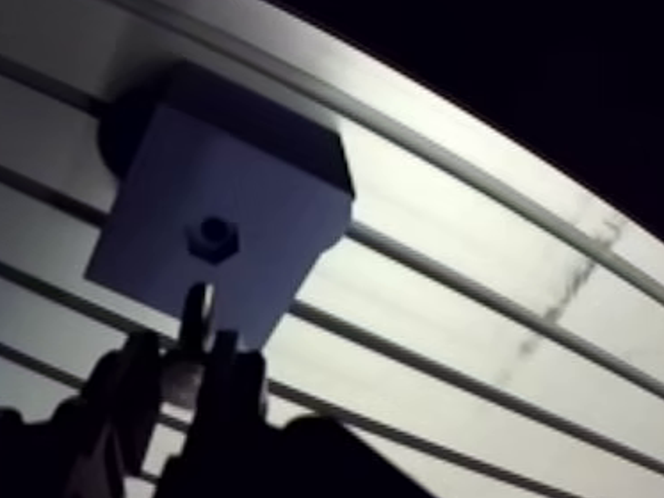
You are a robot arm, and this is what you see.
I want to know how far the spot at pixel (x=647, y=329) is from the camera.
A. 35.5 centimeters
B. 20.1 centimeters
A. 35.5 centimeters

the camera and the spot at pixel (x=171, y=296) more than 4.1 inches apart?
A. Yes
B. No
A. Yes

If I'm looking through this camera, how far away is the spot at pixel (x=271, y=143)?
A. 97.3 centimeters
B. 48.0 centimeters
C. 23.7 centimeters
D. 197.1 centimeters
C. 23.7 centimeters

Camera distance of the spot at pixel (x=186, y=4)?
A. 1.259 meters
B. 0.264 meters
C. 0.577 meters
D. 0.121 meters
B. 0.264 meters

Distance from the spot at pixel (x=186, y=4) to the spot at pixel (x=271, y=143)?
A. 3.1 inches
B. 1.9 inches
A. 3.1 inches

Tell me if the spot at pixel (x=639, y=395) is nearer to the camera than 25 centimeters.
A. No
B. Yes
A. No

